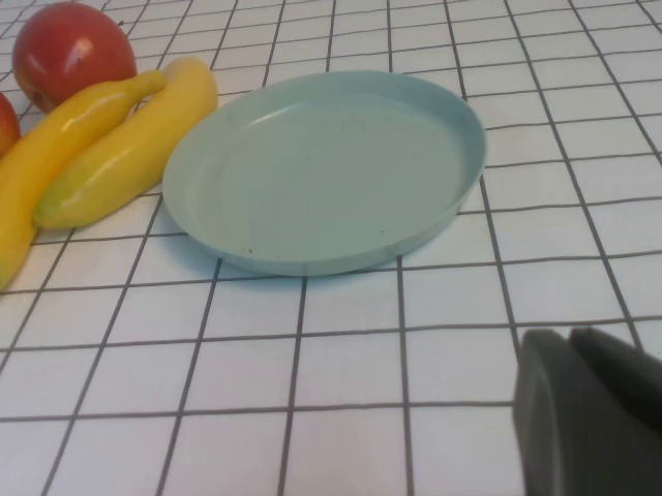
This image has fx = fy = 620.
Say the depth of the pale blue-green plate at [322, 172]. 37.7 cm
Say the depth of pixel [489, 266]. 30.8 cm
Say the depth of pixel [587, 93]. 40.9 cm
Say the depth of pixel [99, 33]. 42.5 cm
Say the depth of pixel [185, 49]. 53.4 cm
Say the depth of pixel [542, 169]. 35.7 cm
